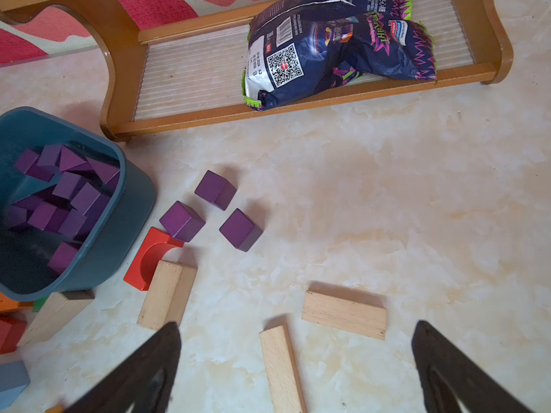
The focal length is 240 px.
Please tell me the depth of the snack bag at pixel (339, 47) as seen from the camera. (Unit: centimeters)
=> 23.7 centimeters
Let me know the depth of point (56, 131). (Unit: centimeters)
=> 35.5 centimeters
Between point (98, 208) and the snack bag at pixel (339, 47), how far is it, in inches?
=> 12.9 inches
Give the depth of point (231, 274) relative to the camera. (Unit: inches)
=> 10.7 inches
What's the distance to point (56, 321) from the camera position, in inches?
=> 11.3 inches
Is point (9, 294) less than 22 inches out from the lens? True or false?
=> true
